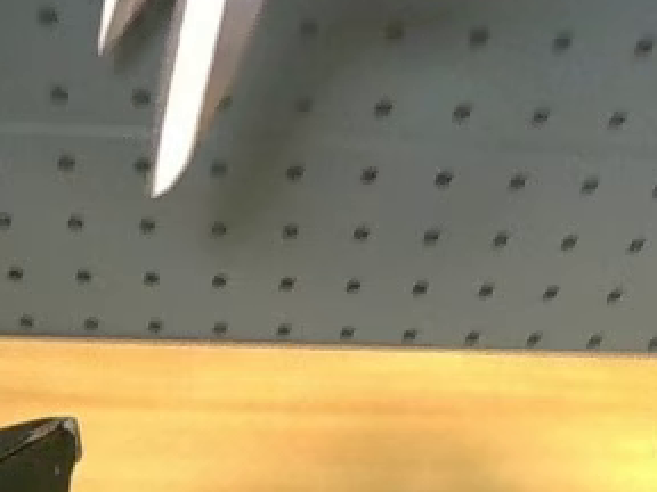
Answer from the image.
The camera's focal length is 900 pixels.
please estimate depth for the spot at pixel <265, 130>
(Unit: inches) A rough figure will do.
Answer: 11 inches.
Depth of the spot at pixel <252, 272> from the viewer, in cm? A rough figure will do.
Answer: 32 centimeters.
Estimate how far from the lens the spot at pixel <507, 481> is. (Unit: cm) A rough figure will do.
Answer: 28 centimeters.
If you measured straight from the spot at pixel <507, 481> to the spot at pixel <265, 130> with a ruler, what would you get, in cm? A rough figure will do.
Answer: 13 centimeters.
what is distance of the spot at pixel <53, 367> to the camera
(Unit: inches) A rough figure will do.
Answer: 12 inches.
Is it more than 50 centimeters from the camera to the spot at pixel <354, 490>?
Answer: Nope.
